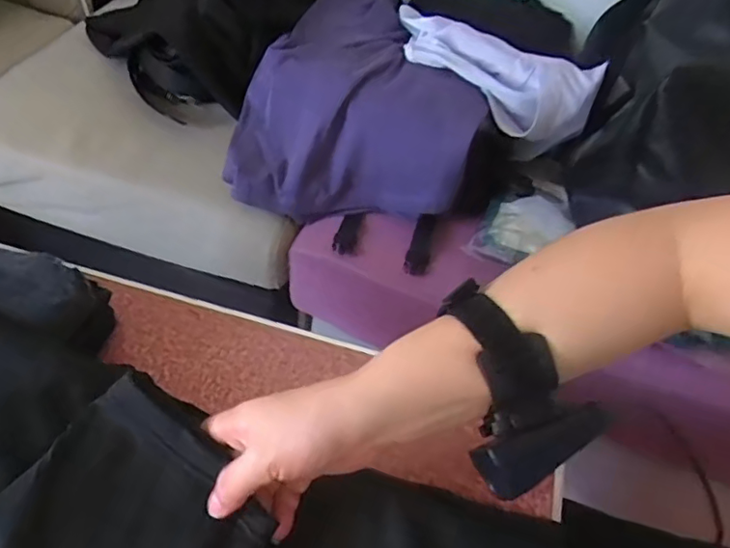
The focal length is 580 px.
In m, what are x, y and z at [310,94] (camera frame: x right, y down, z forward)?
(-0.067, -0.216, 0.686)

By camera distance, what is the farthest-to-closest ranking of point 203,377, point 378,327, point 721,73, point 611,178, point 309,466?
point 378,327 > point 611,178 > point 721,73 > point 203,377 > point 309,466

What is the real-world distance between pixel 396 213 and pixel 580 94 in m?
0.24

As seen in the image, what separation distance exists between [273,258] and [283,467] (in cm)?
43.2

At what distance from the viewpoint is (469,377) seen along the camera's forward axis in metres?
0.31

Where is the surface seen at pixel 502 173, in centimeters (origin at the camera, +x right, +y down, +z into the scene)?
(17.0, -12.7, 74.6)

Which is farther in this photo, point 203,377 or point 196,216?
point 196,216

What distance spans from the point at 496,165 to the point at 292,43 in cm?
29.7

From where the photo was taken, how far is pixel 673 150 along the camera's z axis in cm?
57.9

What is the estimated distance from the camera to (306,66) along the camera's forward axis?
0.70 metres

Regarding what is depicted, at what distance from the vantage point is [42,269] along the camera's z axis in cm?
37.6

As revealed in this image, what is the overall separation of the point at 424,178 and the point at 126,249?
41.1 cm

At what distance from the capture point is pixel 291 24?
759mm

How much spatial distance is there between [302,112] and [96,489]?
49.1cm

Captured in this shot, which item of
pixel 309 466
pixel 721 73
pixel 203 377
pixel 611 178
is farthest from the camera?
pixel 611 178

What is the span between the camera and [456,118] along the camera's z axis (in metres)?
0.69

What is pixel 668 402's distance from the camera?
0.59 metres

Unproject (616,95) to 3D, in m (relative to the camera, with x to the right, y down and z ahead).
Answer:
(0.296, -0.214, 0.722)

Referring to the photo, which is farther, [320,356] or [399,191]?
[399,191]

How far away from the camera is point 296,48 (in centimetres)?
71.0

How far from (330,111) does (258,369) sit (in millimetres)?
378

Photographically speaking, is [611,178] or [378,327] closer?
[611,178]

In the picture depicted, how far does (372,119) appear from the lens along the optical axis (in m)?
0.70
